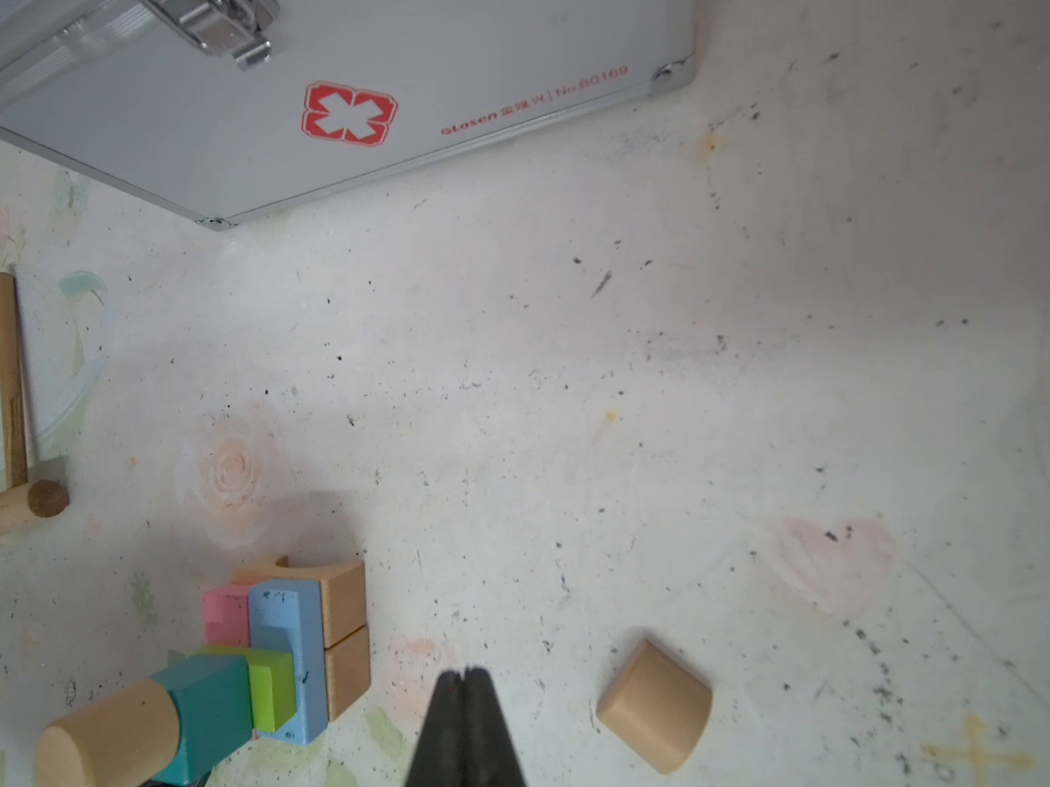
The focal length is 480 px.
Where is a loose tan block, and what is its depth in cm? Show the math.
Location: (654, 706)
Edge pixels: (627, 744), (688, 669)
Size in the image = sqrt((688 - 627)^2 + (744 - 669)^2) = 97 px
Actual size ≈ 3.4 cm
Distance from the camera = focal length * actual size / size in the image = 480 * 3.4 / 97 = 16.8 cm
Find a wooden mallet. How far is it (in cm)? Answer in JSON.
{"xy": [9, 442], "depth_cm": 34.4}
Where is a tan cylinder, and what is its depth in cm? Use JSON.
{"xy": [106, 745], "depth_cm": 14.8}
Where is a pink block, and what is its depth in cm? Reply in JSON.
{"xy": [226, 611], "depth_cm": 21.8}
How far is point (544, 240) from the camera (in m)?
0.206
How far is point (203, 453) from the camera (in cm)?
28.8
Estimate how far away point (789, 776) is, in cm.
17.2
